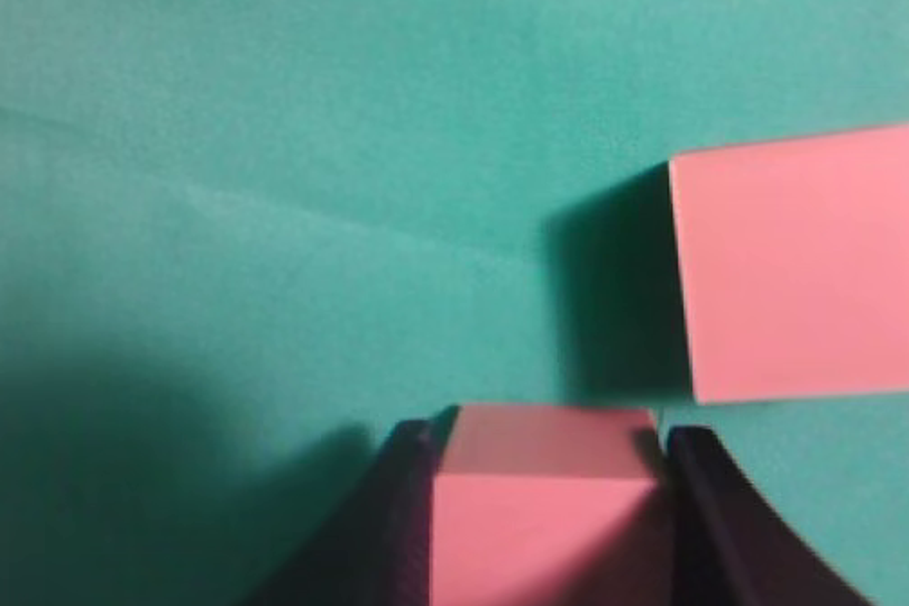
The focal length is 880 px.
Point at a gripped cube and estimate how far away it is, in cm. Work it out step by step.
Location: (554, 500)
Edge pixels: (434, 547), (670, 555)
Apparent span = √((670 − 434)² + (555 − 547)²) = 236 px
Physical span ≈ 2.9 cm
Distance = focal length × physical span / apparent span = 880 × 2.9 / 236 = 10.8 cm
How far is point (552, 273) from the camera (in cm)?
14.1
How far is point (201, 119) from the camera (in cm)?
15.0
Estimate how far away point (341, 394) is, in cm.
14.9
